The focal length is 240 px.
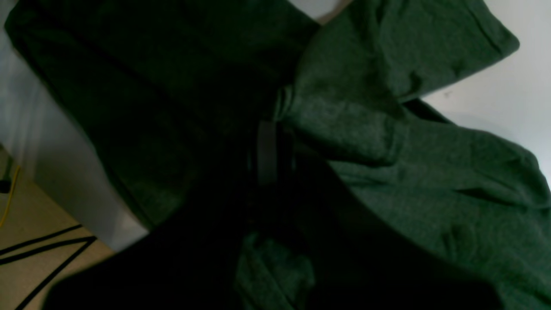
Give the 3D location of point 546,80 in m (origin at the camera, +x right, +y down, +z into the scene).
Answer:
(0.213, -0.059, 0.182)

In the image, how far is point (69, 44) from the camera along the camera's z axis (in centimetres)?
20.8

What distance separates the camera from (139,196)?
0.17 metres

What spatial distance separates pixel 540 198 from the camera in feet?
0.52

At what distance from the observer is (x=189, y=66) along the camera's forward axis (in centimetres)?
19.1

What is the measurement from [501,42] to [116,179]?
1.051 ft

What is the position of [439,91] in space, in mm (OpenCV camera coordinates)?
(124, -49, 179)

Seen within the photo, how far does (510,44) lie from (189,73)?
10.03 inches

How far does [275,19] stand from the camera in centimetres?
20.0

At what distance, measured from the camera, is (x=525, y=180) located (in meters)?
0.16

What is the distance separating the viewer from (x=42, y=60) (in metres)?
0.20

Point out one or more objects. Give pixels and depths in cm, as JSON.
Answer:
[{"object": "shirt", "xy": [430, 194], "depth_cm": 16.9}]

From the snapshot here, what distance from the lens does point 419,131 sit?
6.62 inches

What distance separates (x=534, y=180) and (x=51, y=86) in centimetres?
38.2

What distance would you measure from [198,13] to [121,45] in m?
0.07
